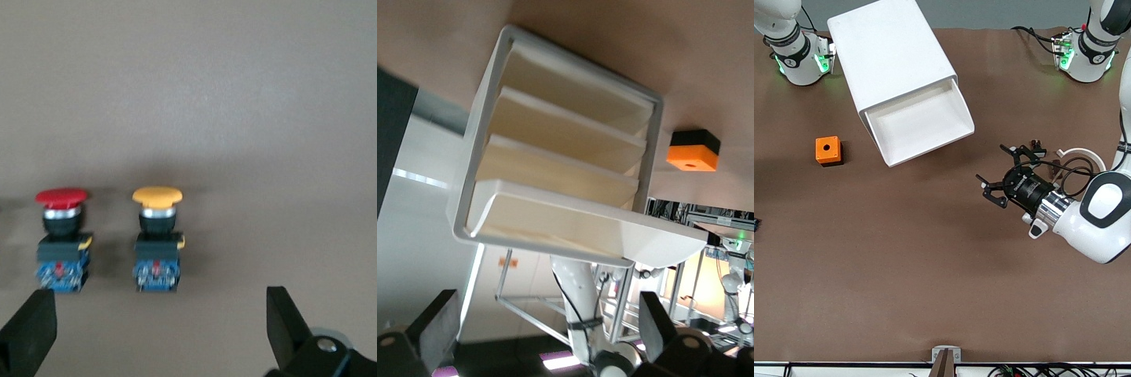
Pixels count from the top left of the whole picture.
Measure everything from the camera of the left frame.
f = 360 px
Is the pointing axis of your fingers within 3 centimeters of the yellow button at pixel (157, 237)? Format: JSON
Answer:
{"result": true}
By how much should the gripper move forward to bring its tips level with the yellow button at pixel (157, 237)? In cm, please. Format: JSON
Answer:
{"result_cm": 12}
